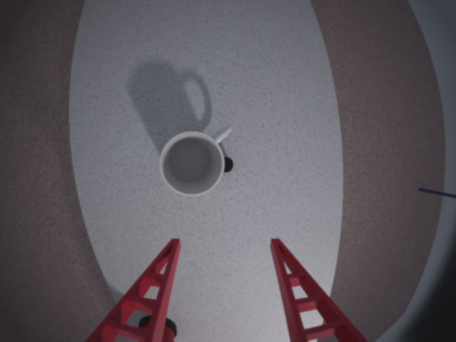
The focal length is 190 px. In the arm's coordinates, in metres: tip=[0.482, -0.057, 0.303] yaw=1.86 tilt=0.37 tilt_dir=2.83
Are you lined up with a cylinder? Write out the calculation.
Cylinder: at (228, 164)
Going straight down, the gripper lands at: (195, 179)
Error right in the picture ≈ 0.049 m
Error up in the picture ≈ 0.025 m
Picture right, in the arm's axes = (cos(yaw), sin(yaw)) = (cos(1.86), sin(1.86)) = (-0.285, 0.958)
Picture up, in the arm's axes = (-sin(yaw), cos(yaw)) = (-0.958, -0.285)
Move = error right × picture right + error up × picture up = 0.049 × (-0.285, 0.958) + 0.025 × (-0.958, -0.285) = (-0.038, 0.040) m
Target = tip + move = (0.482, -0.057) + (-0.038, 0.040) = (0.444, -0.017) m
Length of the move = √((-0.038)² + 0.040²) = 0.055 m
Lined up (within 0.02 m)? 0.055 ≥ 0.02, so no
